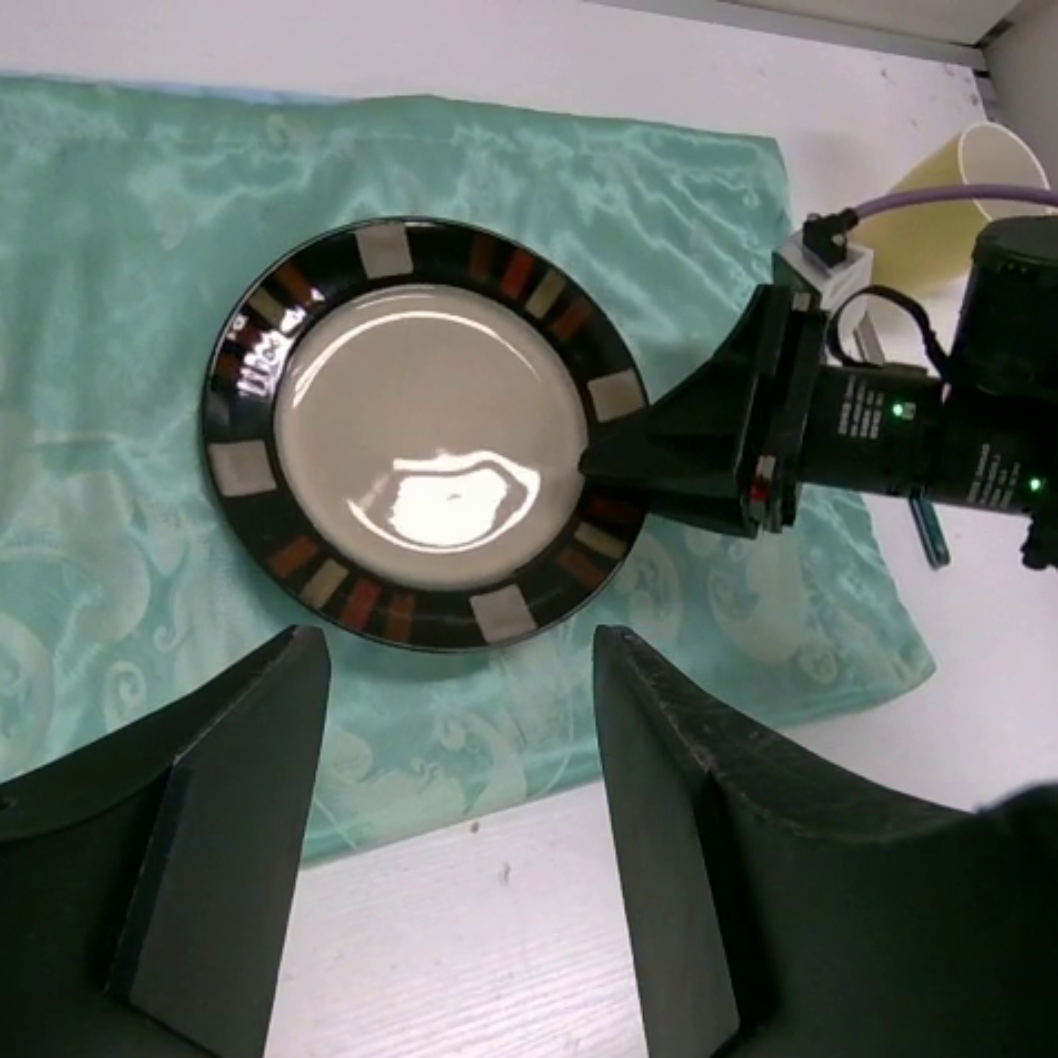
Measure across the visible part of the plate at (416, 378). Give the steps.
Actual span ~ 21.9 cm
Edge pixels: (419, 647), (427, 220)
Span in the image = sqrt((427 - 419)**2 + (647 - 220)**2) = 427 px
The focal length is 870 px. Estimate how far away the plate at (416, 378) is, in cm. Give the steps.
Depth = focal length * actual span / span in the image = 870 * 21.9 / 427 = 44.6 cm
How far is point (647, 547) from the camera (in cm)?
48.7
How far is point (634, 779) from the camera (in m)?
0.109
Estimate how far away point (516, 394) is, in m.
0.466
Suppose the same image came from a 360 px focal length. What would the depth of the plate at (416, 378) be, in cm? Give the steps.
Depth = focal length * actual span / span in the image = 360 * 21.9 / 427 = 18.5 cm
